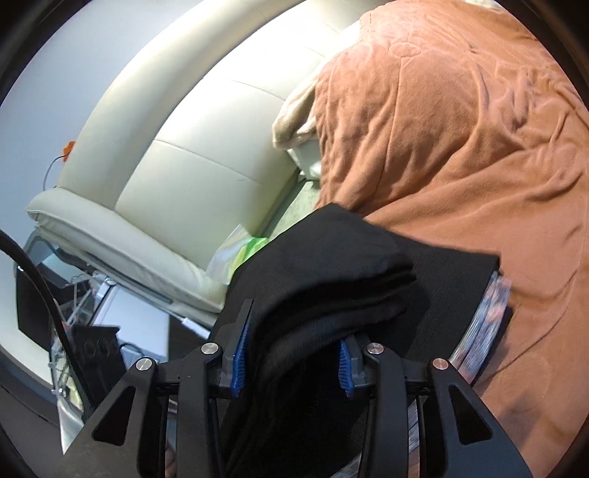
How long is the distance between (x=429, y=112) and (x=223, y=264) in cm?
43.5

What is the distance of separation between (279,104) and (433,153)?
0.413 m

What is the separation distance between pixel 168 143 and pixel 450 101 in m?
0.584

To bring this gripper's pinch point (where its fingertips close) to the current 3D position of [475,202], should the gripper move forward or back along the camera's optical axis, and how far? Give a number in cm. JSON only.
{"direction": "forward", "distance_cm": 7.4}

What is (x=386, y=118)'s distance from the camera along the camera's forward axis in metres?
0.246

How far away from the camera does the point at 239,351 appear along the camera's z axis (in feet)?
0.270

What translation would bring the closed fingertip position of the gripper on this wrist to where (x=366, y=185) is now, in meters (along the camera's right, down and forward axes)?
(0.101, -0.128, 0.172)

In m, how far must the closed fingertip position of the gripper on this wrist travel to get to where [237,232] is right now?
0.353

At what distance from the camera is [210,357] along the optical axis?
75 mm

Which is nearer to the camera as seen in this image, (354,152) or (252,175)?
(354,152)

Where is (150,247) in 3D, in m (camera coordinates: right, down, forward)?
(-0.339, -0.011, 0.490)

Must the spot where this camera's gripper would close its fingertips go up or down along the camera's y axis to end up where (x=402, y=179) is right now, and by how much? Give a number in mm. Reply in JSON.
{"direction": "up", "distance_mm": 131}

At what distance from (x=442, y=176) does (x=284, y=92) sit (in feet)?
1.474

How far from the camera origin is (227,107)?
0.481 meters

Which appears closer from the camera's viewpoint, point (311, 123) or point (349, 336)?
point (349, 336)

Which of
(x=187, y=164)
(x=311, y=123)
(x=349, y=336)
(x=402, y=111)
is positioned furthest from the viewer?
(x=187, y=164)

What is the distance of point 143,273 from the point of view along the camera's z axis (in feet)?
1.546

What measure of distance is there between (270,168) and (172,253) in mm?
318

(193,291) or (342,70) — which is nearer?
(342,70)

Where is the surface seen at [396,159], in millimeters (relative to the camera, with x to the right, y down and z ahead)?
(133, -117, 260)

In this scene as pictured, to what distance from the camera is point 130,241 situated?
1.514ft

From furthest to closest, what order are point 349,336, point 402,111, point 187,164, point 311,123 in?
point 187,164 > point 311,123 > point 402,111 > point 349,336

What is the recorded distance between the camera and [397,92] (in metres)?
0.226

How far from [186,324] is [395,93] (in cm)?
63.1

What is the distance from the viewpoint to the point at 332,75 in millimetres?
282

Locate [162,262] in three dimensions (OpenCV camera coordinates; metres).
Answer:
(-0.304, 0.025, 0.496)

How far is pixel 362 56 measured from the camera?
0.817ft
